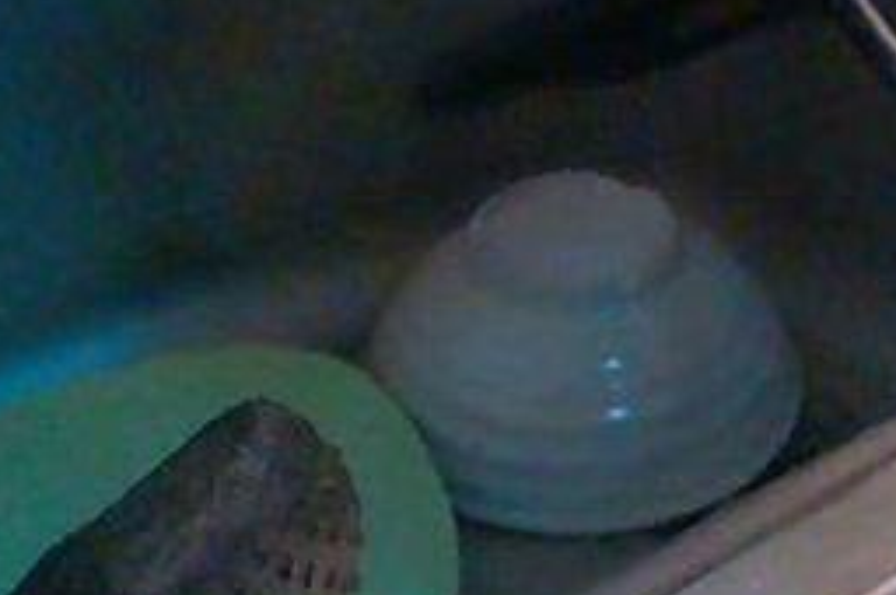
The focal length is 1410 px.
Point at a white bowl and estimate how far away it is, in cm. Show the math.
Position in the image: (596, 372)
Edge pixels: (436, 450), (740, 270)
Span in the image = √((740 − 436)² + (450 − 270)²) = 353 px
Physical span ≈ 11.5 cm
Distance from the camera = focal length × physical span / span in the image = 1410 × 11.5 / 353 = 45.9 cm
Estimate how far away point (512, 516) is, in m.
0.44
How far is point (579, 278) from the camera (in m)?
0.45
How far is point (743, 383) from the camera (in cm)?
45.3
